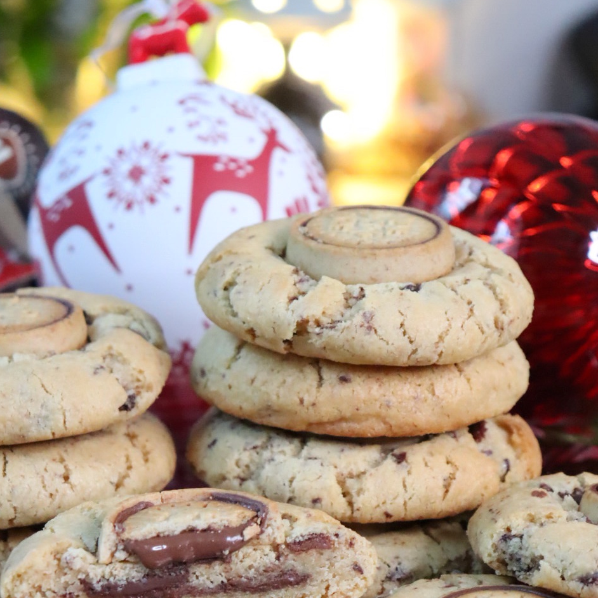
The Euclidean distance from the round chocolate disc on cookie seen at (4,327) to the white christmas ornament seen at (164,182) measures 8.8 centimeters.
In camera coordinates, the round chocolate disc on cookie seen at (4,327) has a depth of 39.3 centimeters.
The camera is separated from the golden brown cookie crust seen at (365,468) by 38.7 centimeters.
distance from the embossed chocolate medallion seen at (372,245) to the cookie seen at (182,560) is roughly 9.5 centimeters
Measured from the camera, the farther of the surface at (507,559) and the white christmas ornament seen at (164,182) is the white christmas ornament seen at (164,182).
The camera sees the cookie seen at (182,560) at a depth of 35.4 centimeters.
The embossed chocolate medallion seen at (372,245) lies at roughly 39.1 centimeters from the camera.
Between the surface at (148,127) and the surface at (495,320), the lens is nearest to the surface at (495,320).
